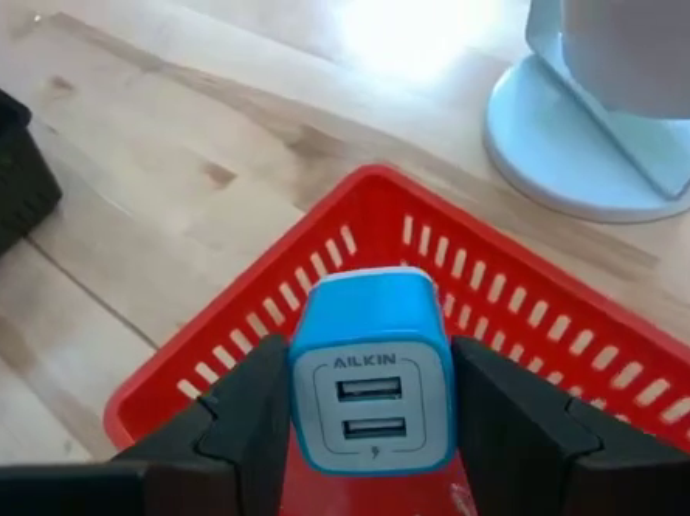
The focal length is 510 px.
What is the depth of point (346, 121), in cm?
25.6
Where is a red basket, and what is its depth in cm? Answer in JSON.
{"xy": [507, 315], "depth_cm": 15.8}
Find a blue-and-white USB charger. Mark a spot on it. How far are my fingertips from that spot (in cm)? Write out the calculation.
Where the fingertips would meet: pixel (379, 359), depth ≈ 10.9 cm
Blue-and-white USB charger: pixel (372, 366), depth ≈ 9.4 cm
Forward = object depth - fingertip depth = 9.4 - 10.9 = -1.5 cm
Right of the fingertips ≈ -0.3 cm
Down from the fingertips ≈ -0.1 cm
Straight-line distance = sqrt(forward^2 + right^2 + down^2) = sqrt((-1.5)^2 + (-0.3)^2 + (-0.1)^2) = 1.5 cm
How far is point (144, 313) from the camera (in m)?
0.218
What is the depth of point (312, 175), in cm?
24.2
